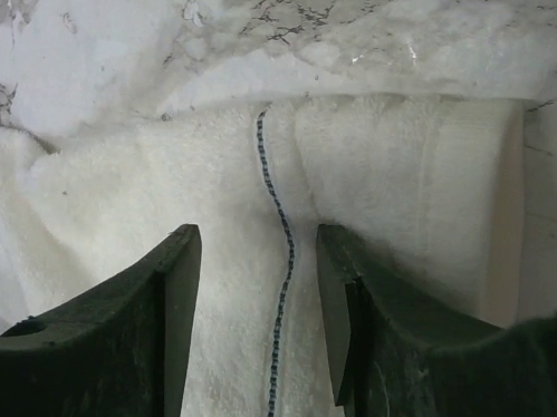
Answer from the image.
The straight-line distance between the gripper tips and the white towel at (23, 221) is 0.162 meters.
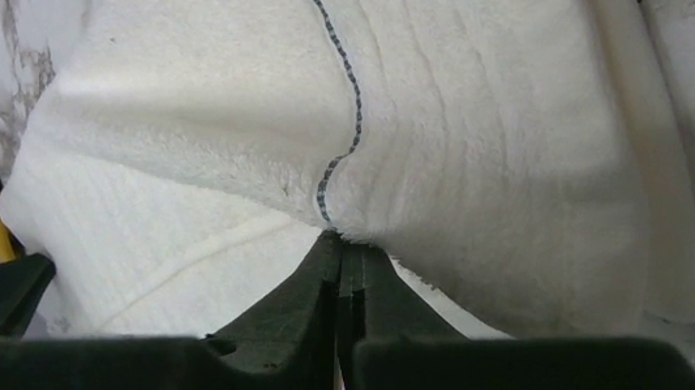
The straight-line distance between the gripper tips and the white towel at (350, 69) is 0.044 meters.
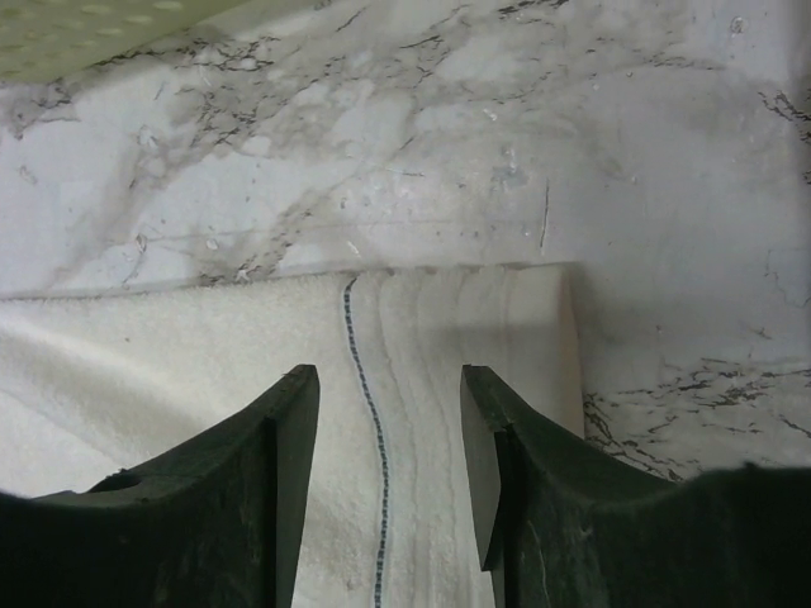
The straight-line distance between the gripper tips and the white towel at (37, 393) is 0.246 meters.
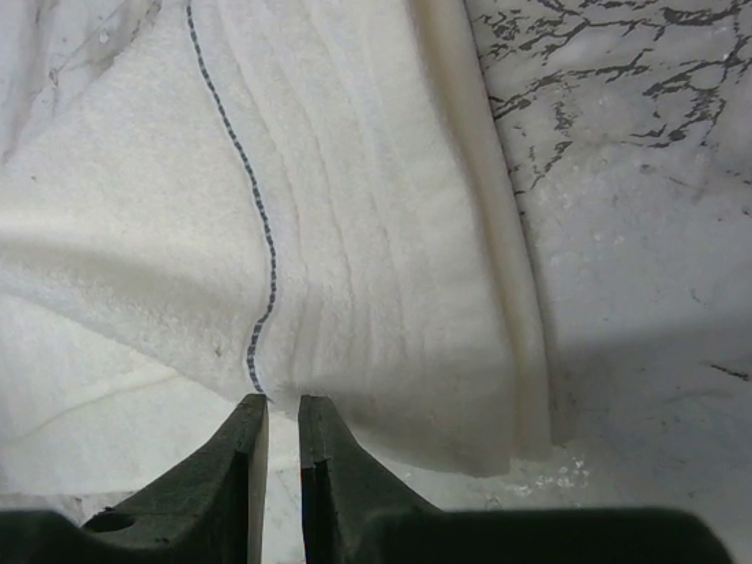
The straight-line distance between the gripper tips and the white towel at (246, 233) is 0.061 meters.
